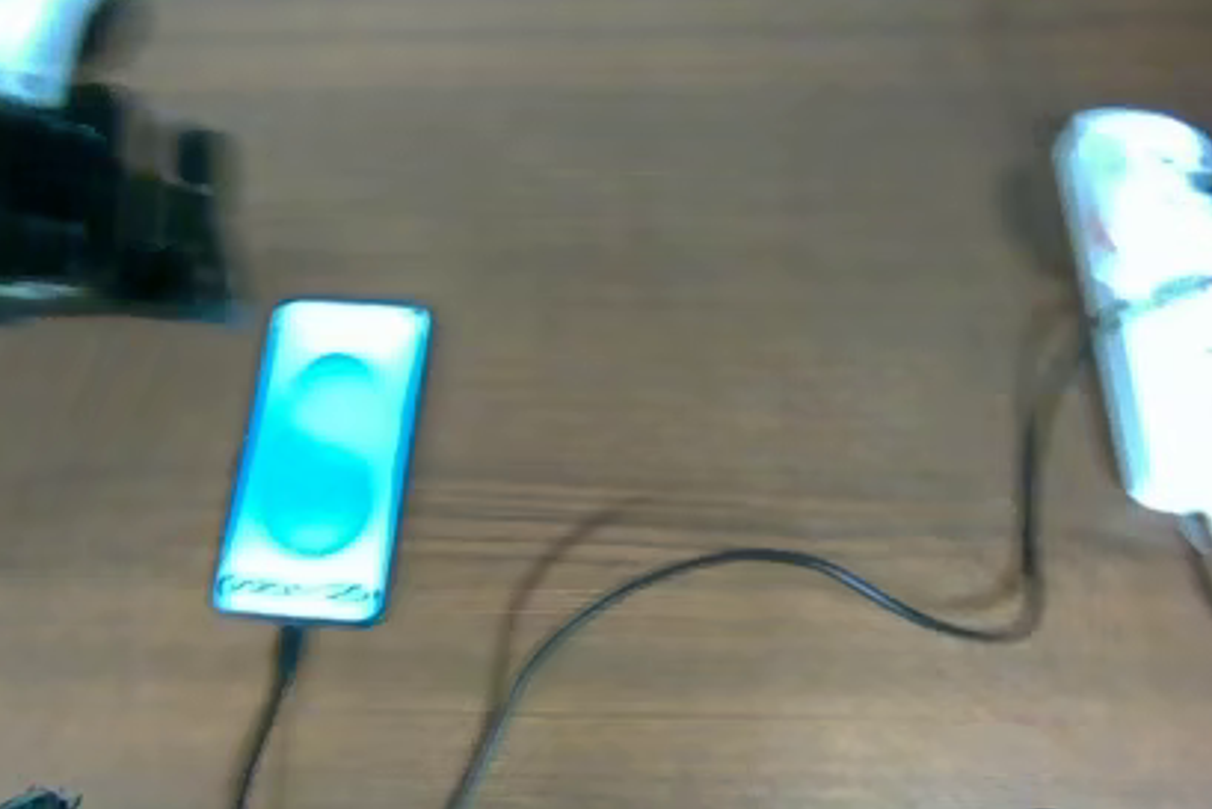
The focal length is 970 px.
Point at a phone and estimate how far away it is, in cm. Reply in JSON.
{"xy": [303, 570], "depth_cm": 42.8}
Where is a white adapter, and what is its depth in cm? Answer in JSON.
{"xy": [1166, 235], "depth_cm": 42.9}
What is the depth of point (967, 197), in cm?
50.4
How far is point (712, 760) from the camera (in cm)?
40.3
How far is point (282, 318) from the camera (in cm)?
47.1
